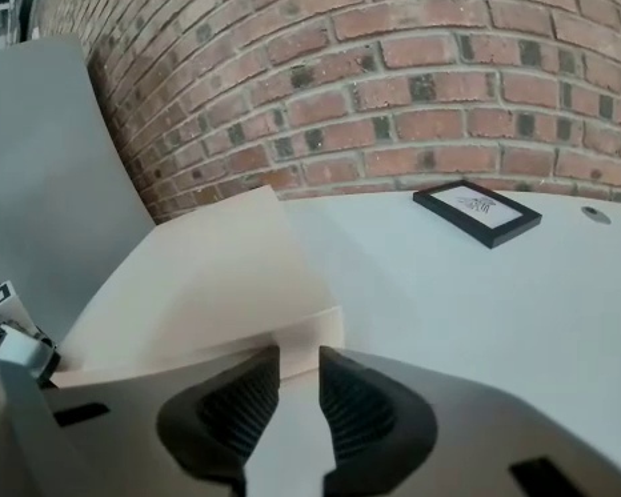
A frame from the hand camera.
For my depth test, please say which of pixel <468, 136> and pixel <201, 197> is the farther object.
Answer:
pixel <201, 197>
For my depth test, please say which of pixel <152, 111> and pixel <288, 404> is the farther object.
Answer:
pixel <152, 111>
For my depth test, please say which of pixel <427, 364> and pixel <297, 228> is the farther object.
Answer:
pixel <297, 228>
I'd like the distance from the camera to pixel <447, 147>. (Unit: centimetres)
Answer:
28.3 centimeters, roughly.
Let me check the distance from pixel <201, 197> to pixel <297, 228>. (Unit: centimetres)
Answer:
Somewhere around 38.2 centimeters.
what is distance between pixel <447, 147> and pixel <427, 364>
(Unit: centimetres)
Answer:
Just about 33.1 centimeters.
